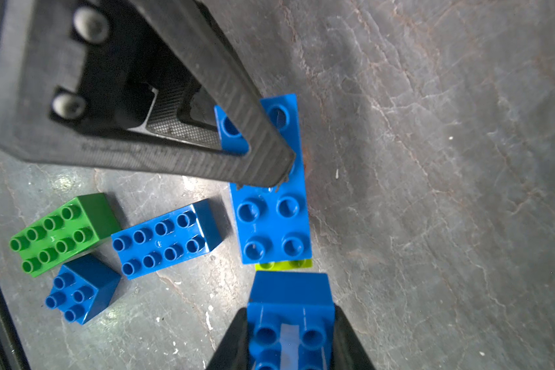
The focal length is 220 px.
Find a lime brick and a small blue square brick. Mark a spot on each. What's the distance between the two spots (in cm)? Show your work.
Lime brick: at (73, 229), depth ~ 15.3 cm
Small blue square brick: at (86, 281), depth ~ 15.6 cm
Offset across the image ~ 3.5 cm
Depth offset = 15.6 - 15.3 = 0.3 cm
Distance = sqrt(offset across the image**2 + depth offset**2) = sqrt(3.5**2 + 0.3**2) = 3.5 cm
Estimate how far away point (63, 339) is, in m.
0.187
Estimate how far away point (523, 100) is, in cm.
13.2
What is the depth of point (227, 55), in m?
0.067
